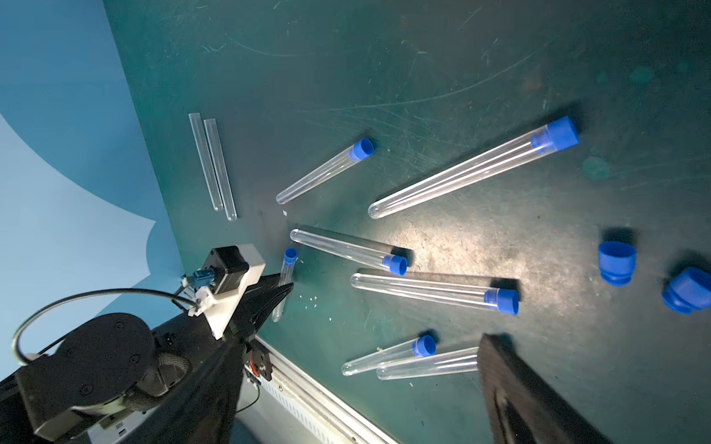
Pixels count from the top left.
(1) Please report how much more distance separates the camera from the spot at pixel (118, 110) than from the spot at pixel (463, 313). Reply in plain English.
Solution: About 35.1 centimetres further away.
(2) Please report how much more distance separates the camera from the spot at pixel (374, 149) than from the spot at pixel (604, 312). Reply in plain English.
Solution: About 6.5 centimetres further away.
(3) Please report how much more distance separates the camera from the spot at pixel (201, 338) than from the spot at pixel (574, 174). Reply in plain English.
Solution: About 12.5 centimetres further away.
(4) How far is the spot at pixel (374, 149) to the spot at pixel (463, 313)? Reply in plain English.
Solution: Straight line: 15.0 centimetres.
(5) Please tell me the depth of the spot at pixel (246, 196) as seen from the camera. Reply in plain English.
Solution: I'd estimate 40.7 centimetres.
